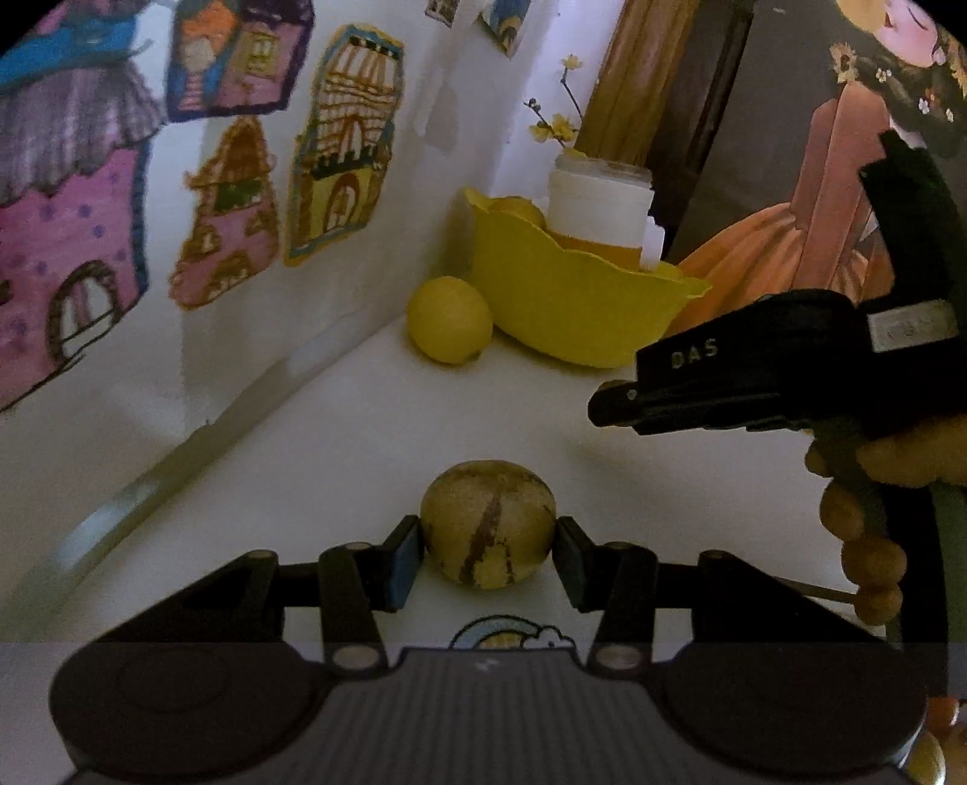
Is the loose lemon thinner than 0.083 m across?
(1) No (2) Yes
(2) Yes
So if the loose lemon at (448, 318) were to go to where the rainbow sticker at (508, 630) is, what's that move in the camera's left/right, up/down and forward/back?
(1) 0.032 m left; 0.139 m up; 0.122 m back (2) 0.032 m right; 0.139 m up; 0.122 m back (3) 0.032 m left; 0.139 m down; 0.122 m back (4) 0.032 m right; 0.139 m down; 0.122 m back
(4) 0.032 m right; 0.139 m down; 0.122 m back
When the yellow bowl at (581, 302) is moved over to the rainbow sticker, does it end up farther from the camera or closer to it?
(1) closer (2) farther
(1) closer
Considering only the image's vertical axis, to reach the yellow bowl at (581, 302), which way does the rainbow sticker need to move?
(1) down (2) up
(2) up
